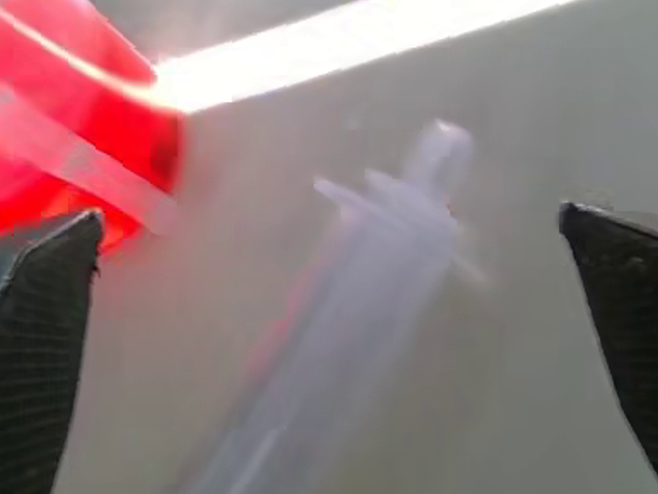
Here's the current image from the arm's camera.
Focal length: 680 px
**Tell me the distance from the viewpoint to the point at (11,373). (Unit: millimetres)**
I'd say 67 millimetres.

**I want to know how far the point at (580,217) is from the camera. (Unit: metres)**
I'd say 0.100 metres.

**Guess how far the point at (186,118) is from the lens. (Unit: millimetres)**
Approximately 249 millimetres.

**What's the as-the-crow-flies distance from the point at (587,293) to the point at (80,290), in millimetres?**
71 millimetres or so.

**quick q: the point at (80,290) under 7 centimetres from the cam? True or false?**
False

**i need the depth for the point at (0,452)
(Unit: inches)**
Roughly 2.5 inches.

